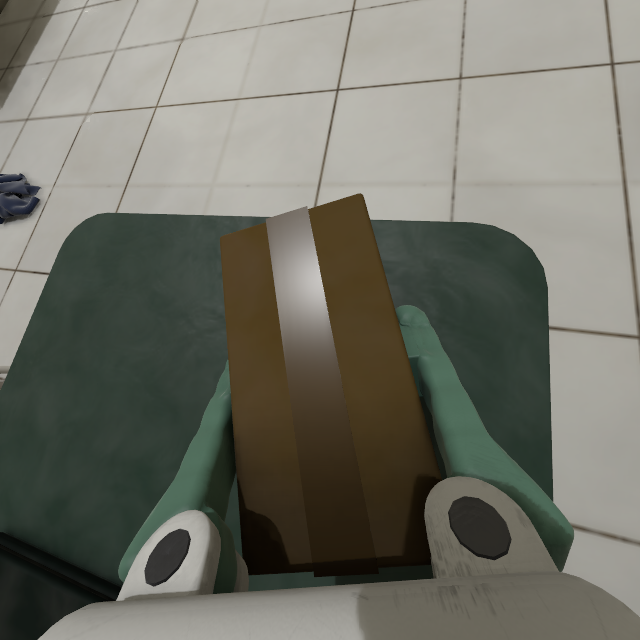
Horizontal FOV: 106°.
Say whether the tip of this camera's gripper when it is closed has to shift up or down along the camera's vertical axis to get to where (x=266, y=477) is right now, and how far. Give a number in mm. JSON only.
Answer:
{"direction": "down", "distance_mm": 39}

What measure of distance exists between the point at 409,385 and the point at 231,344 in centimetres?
6.9

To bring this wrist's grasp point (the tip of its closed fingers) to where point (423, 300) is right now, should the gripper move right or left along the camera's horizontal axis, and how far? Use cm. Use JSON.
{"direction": "right", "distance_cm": 7.4}

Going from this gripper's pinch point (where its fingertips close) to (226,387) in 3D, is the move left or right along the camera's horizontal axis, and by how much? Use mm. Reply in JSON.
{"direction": "left", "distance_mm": 47}

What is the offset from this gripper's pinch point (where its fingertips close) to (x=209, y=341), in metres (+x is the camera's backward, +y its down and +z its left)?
(-0.072, 0.003, 0.099)

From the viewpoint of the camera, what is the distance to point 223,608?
0.035m

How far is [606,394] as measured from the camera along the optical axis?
386 mm

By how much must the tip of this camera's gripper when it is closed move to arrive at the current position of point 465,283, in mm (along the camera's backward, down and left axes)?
(-43, -43, -104)

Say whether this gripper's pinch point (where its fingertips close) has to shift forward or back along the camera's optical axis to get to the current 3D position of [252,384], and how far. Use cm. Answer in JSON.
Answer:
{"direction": "back", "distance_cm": 4.4}

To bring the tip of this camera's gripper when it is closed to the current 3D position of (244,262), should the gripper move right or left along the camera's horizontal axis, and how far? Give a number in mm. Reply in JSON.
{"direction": "left", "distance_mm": 37}

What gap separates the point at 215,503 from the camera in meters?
0.072

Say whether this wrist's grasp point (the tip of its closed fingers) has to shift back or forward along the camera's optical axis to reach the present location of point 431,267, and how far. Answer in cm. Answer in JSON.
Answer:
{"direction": "forward", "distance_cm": 5.0}

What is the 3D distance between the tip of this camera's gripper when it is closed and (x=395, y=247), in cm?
11.1

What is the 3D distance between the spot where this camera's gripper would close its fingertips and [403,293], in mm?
86

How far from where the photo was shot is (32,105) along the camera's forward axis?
92.6 cm

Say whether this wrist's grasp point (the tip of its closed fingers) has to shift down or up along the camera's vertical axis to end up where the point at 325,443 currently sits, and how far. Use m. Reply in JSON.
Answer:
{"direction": "down", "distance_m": 0.026}

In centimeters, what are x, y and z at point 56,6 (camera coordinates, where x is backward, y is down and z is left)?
(-108.3, -142.0, 119.3)

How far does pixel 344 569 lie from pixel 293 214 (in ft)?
0.416

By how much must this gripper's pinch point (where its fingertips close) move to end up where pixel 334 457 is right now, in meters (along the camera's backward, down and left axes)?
(0.056, 0.030, -0.001)

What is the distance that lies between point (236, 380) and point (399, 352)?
0.062 m
